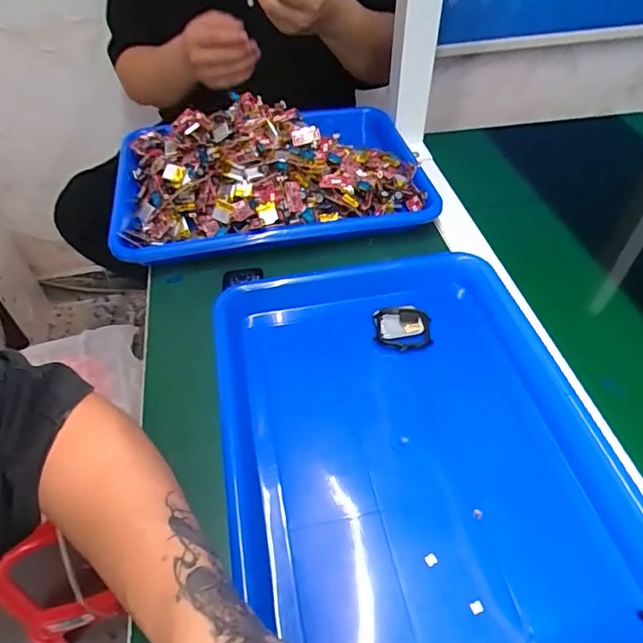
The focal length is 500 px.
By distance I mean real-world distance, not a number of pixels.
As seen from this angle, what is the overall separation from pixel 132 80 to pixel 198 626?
95.6cm

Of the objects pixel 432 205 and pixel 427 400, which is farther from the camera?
pixel 432 205

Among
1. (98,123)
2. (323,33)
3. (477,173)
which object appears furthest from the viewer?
(98,123)

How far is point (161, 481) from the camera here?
0.915ft

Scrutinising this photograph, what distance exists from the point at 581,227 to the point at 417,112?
447 millimetres

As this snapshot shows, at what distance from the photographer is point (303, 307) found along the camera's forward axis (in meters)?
0.446

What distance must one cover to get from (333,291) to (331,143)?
167mm

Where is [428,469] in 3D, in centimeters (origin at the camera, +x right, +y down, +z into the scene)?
(7.4, 10.3, 34.4)

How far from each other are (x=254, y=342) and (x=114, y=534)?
0.704 feet

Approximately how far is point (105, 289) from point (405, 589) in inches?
53.05

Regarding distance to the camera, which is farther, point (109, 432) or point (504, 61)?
point (504, 61)

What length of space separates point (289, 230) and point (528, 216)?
22.31 inches

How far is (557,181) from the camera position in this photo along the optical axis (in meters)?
0.801

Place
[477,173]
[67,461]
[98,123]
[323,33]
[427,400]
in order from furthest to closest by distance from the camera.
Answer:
[98,123] > [477,173] > [323,33] > [427,400] > [67,461]

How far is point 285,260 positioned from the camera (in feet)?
1.620

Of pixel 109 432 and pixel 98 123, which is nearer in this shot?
pixel 109 432

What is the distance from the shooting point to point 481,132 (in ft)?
2.294

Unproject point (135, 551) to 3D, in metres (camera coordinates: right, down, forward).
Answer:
(-0.090, 0.111, 0.240)

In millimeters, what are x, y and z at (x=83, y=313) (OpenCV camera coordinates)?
(-694, -23, 1448)

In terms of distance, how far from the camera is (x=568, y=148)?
74.4 centimetres

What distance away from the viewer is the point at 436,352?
0.408 m

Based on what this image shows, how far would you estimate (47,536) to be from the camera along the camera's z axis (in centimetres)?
69.4

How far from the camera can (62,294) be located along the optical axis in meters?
1.416
